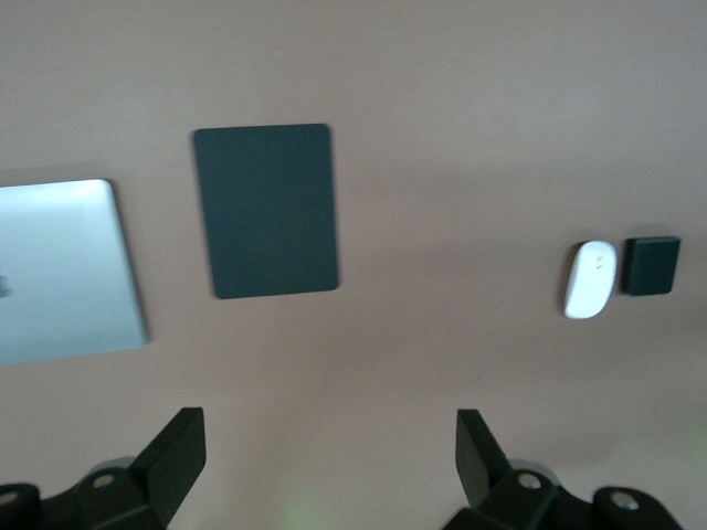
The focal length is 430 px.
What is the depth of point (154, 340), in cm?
55.0
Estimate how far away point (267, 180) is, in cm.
51.4
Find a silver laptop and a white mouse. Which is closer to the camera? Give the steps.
Silver laptop: at (67, 286), depth ≈ 50.9 cm
White mouse: at (592, 276), depth ≈ 58.5 cm
Comparison: 50.9 < 58.5
Closer: silver laptop
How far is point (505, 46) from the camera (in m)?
0.512
